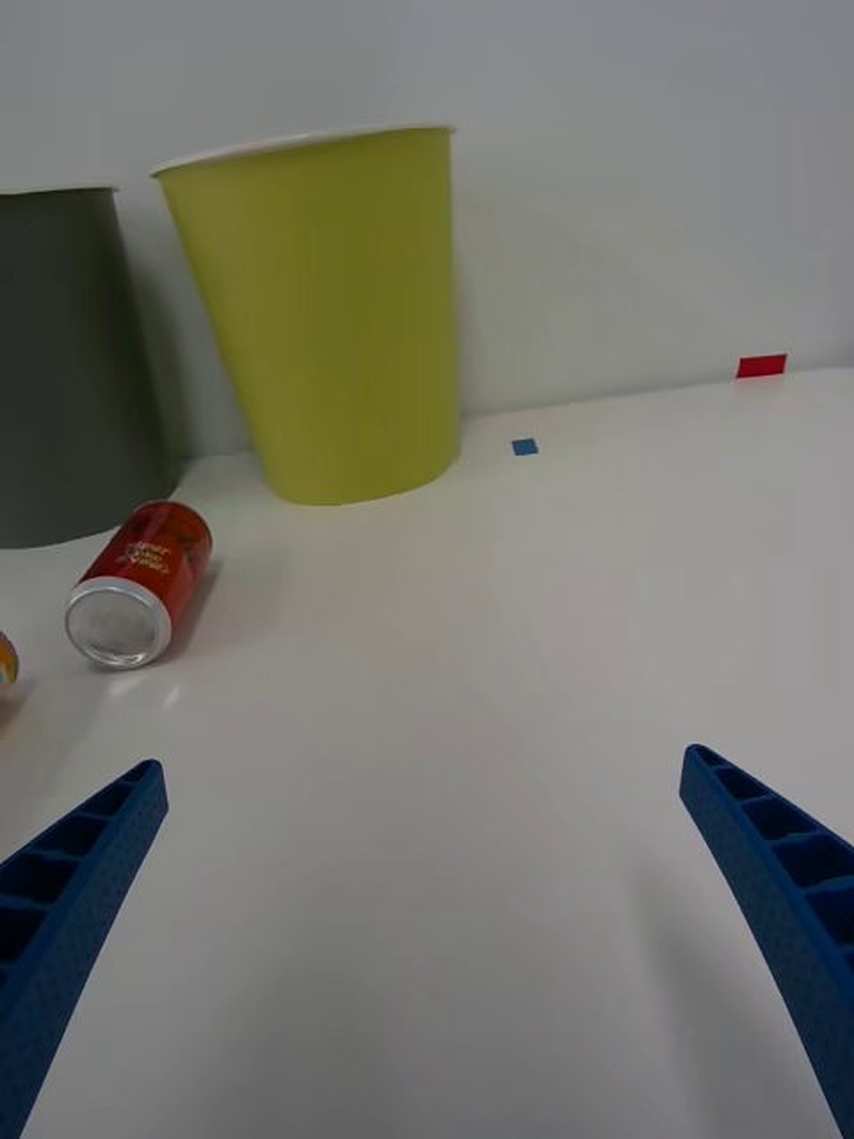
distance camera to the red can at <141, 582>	34 cm
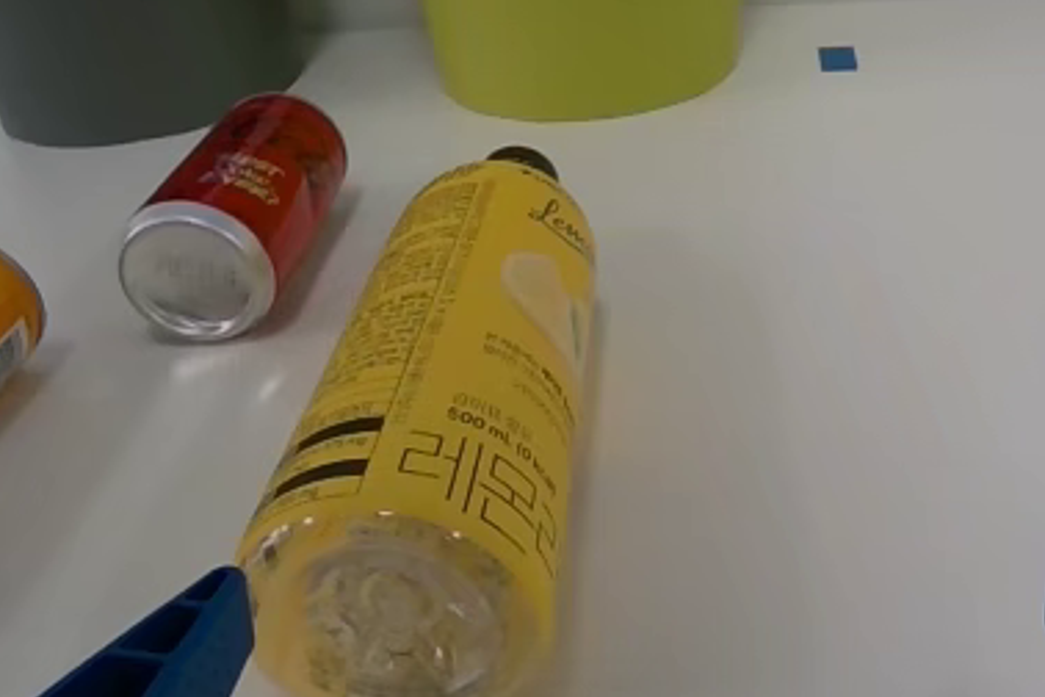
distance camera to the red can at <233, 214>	35 cm
